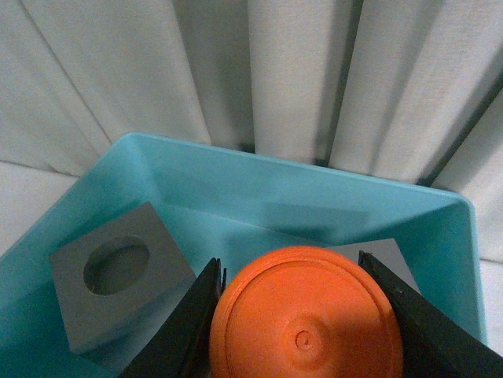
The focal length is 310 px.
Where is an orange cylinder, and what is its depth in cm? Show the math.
Position in the image: (306, 316)
Edges: (215, 312), (393, 312)
Size in the image = 393 − 215 = 178 px
Physical size ≈ 4.4 cm
Depth = focal length × physical size / size in the image = 310 × 4.4 / 178 = 7.7 cm
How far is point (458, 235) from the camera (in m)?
0.228
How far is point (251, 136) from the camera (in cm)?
28.4
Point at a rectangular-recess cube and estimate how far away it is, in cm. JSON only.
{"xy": [389, 256], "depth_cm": 22.2}
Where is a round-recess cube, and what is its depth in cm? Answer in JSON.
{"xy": [118, 279], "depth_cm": 23.5}
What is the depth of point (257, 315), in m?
0.076
